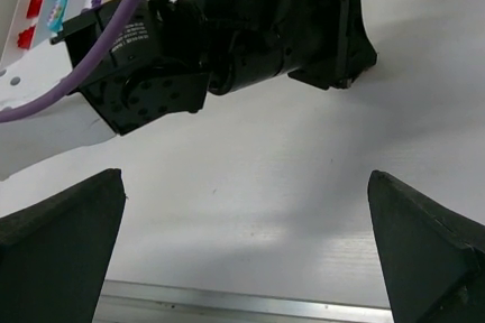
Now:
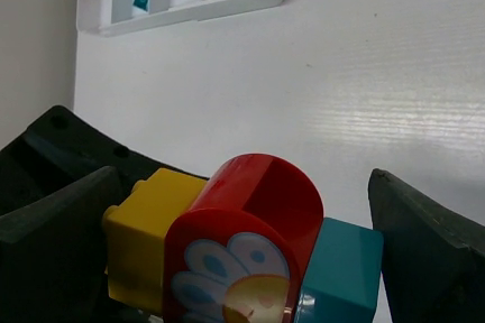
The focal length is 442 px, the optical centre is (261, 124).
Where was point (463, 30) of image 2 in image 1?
hidden
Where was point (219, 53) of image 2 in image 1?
hidden
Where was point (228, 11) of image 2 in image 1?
hidden
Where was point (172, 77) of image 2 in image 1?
hidden
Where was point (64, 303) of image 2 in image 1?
on the gripper
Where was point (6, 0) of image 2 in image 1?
out of view
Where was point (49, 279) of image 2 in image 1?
on the gripper
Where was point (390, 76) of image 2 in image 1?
hidden
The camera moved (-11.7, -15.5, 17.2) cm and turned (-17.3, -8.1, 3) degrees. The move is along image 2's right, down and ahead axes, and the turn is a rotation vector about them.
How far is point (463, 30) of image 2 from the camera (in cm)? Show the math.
Match in image 1: hidden, so can't triangulate
Depth ≈ 33.6 cm
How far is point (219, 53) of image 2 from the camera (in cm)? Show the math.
Match in image 1: hidden, so can't triangulate
Depth ≈ 49.4 cm
